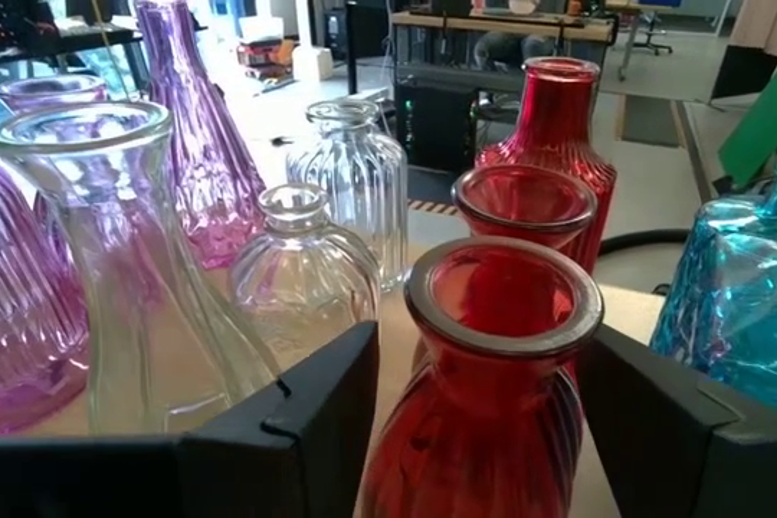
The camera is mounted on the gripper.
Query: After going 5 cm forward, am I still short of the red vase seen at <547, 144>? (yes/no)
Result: Yes.
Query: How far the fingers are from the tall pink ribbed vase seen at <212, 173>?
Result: 22.1 cm.
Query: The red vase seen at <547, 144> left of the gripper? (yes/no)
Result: No.
